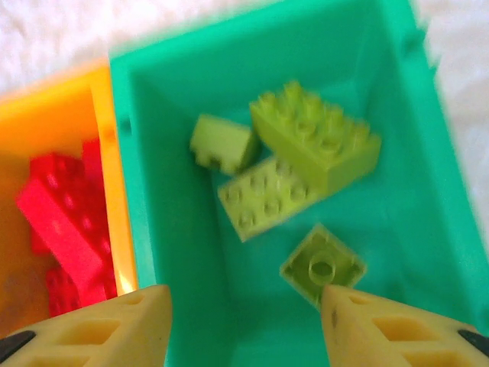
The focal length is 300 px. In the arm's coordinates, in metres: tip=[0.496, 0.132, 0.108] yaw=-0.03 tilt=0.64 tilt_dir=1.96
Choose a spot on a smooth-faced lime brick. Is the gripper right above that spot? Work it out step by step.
Smooth-faced lime brick: pixel (226, 145)
Where the gripper would land: (281, 271)
Offset right in the picture ≈ -0.026 m
Offset up in the picture ≈ 0.064 m
Picture right, in the arm's axes = (cos(yaw), sin(yaw)) = (cos(-0.03), sin(-0.03)) = (1.000, -0.030)
Picture up, in the arm's axes = (-sin(yaw), cos(yaw)) = (0.030, 1.000)
Move = offset right × picture right + offset up × picture up = -0.026 × (1.000, -0.030) + 0.064 × (0.030, 1.000) = (-0.024, 0.065) m
New position = tip + move = (0.496, 0.132) + (-0.024, 0.065) = (0.472, 0.197) m
Distance to move = √((-0.024)² + 0.065²) = 0.069 m
Lined up (within 0.02 m)? 0.069 ≥ 0.02, so no
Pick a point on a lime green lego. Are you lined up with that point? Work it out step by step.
Lime green lego: pixel (322, 261)
Where the gripper would land: (281, 271)
Offset right in the picture ≈ 0.020 m
Offset up in the picture ≈ 0.005 m
Picture right, in the arm's axes = (cos(yaw), sin(yaw)) = (cos(-0.03), sin(-0.03)) = (1.000, -0.030)
Picture up, in the arm's axes = (-sin(yaw), cos(yaw)) = (0.030, 1.000)
Move = offset right × picture right + offset up × picture up = 0.020 × (1.000, -0.030) + 0.005 × (0.030, 1.000) = (0.020, 0.004) m
New position = tip + move = (0.496, 0.132) + (0.020, 0.004) = (0.516, 0.136) m
Distance to move = √(0.020² + 0.004²) = 0.02040 m
Lined up (within 0.02 m)? 0.02040 ≥ 0.02, so no
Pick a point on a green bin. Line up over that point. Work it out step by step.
Green bin: pixel (355, 51)
Where the gripper would land: (281, 271)
Offset right in the picture ≈ 0.040 m
Offset up in the picture ≈ 0.104 m
Picture right, in the arm's axes = (cos(yaw), sin(yaw)) = (cos(-0.03), sin(-0.03)) = (1.000, -0.030)
Picture up, in the arm's axes = (-sin(yaw), cos(yaw)) = (0.030, 1.000)
Move = offset right × picture right + offset up × picture up = 0.040 × (1.000, -0.030) + 0.104 × (0.030, 1.000) = (0.043, 0.103) m
New position = tip + move = (0.496, 0.132) + (0.043, 0.103) = (0.539, 0.235) m
Distance to move = √(0.043² + 0.103²) = 0.112 m
Lined up before the move (within 0.02 m)? 0.112 ≥ 0.02, so no
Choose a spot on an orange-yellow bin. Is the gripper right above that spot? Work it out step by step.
Orange-yellow bin: pixel (66, 111)
Where the gripper would land: (281, 271)
Offset right in the picture ≈ -0.100 m
Offset up in the picture ≈ 0.080 m
Picture right, in the arm's axes = (cos(yaw), sin(yaw)) = (cos(-0.03), sin(-0.03)) = (1.000, -0.030)
Picture up, in the arm's axes = (-sin(yaw), cos(yaw)) = (0.030, 1.000)
Move = offset right × picture right + offset up × picture up = -0.100 × (1.000, -0.030) + 0.080 × (0.030, 1.000) = (-0.098, 0.083) m
New position = tip + move = (0.496, 0.132) + (-0.098, 0.083) = (0.398, 0.215) m
Distance to move = √((-0.098)² + 0.083²) = 0.128 m
Lined up (within 0.02 m)? 0.128 ≥ 0.02, so no
